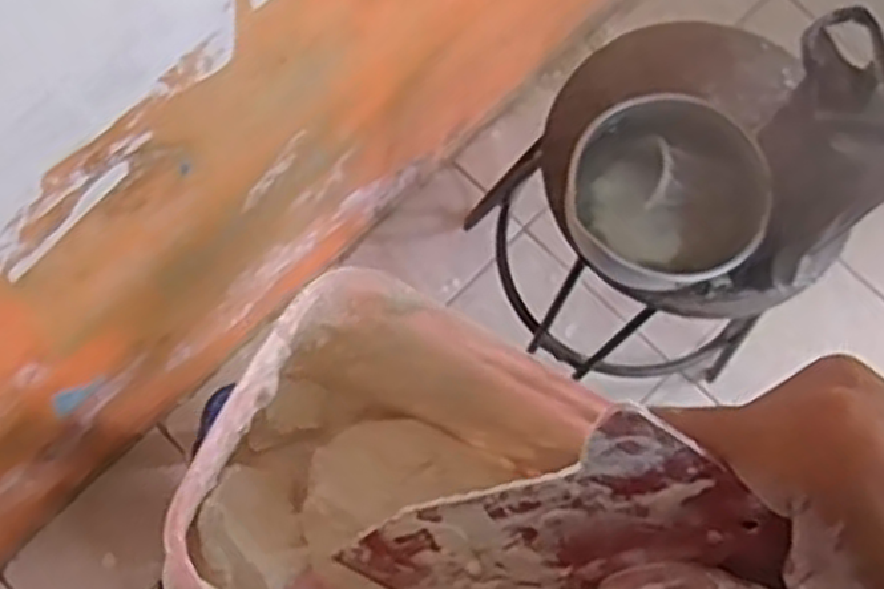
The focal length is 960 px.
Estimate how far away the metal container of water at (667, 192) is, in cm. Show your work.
Opposite edges: (565, 192), (772, 192)
Real size ≈ 20.4 cm
Apparent size = 772 - 565 = 207 px
Depth = focal length * real size / apparent size = 960 * 20.4 / 207 = 94.6 cm
